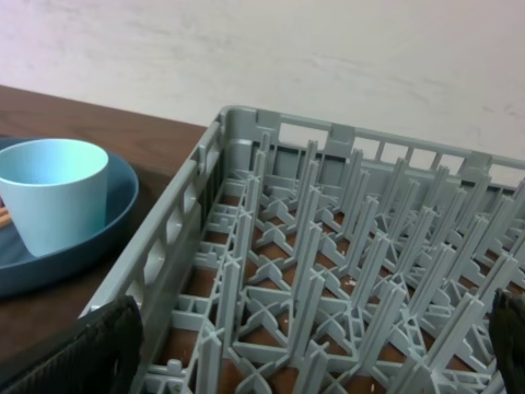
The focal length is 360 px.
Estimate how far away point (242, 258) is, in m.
0.28
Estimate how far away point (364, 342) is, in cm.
26.2
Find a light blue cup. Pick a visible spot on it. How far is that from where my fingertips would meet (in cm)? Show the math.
Where the fingertips would meet: pixel (306, 326), depth ≈ 9.5 cm
Light blue cup: pixel (46, 171), depth ≈ 29.2 cm
Ahead = object depth - fingertip depth = 29.2 - 9.5 = 19.7 cm
Right of the fingertips ≈ -21.6 cm
Down from the fingertips ≈ -5.5 cm
Total distance = sqrt(ahead^2 + right^2 + down^2) = sqrt(19.7^2 + (-21.6)^2 + (-5.5)^2) = 29.7 cm
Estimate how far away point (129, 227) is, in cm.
35.4
